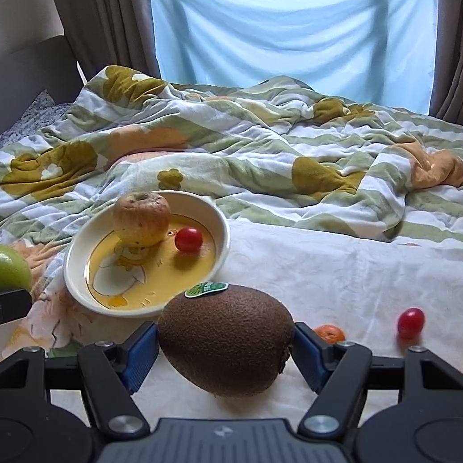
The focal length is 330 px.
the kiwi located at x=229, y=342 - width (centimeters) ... 5.1
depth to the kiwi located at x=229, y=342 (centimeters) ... 11.3
